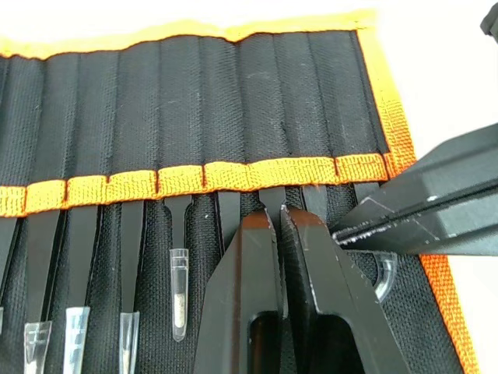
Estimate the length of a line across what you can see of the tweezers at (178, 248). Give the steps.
Actual size ≈ 4.6 cm
Endpoints: (178, 196), (178, 341)
Size in pixels = 341 - 196 = 145 px
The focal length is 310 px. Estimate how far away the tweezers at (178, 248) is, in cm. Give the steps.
Distance = focal length × actual size / size in pixels = 310 × 4.6 / 145 = 9.8 cm
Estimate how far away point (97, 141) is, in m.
0.115
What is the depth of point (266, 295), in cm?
5.8
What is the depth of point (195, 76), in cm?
12.4
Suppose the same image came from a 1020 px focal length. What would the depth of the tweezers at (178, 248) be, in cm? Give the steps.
Distance = focal length × actual size / size in pixels = 1020 × 4.6 / 145 = 32.4 cm
